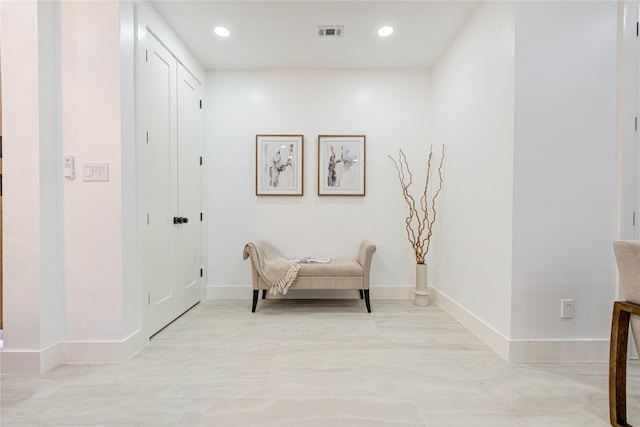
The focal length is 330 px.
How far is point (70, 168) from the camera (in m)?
2.150
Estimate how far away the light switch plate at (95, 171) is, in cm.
216.0
